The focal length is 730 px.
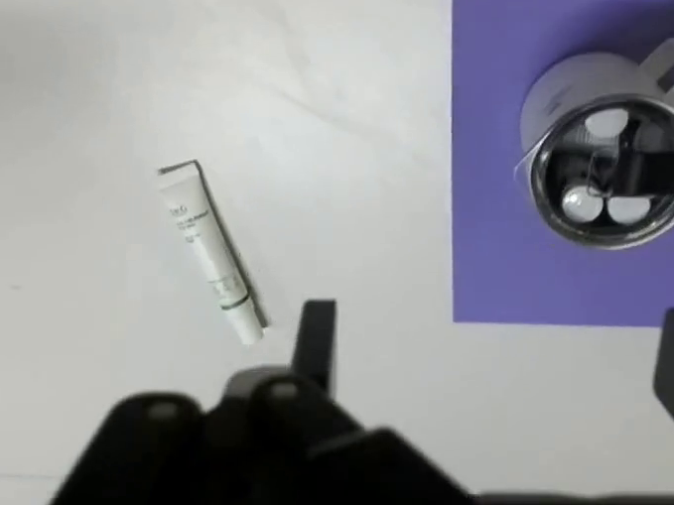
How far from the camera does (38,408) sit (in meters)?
0.644

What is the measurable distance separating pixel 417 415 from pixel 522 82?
279mm

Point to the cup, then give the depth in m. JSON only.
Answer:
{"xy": [583, 83], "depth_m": 0.375}

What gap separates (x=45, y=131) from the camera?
1.701ft

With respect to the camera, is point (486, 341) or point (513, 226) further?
point (486, 341)

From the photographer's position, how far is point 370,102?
471 mm

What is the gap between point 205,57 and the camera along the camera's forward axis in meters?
0.475

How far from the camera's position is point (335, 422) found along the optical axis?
0.110 m

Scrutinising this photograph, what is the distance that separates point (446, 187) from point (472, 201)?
2.1 centimetres

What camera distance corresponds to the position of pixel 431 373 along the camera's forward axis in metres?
0.563

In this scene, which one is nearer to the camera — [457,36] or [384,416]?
[457,36]

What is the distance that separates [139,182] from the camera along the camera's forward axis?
1.721ft

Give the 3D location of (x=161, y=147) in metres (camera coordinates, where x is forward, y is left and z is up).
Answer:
(0.510, 0.121, 0.073)

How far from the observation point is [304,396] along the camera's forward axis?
0.389ft

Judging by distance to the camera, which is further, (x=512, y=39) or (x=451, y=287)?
(x=451, y=287)

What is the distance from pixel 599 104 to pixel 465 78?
0.118 metres

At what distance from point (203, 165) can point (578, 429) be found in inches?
13.82

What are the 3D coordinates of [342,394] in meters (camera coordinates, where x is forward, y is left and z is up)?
(0.586, -0.005, -0.114)
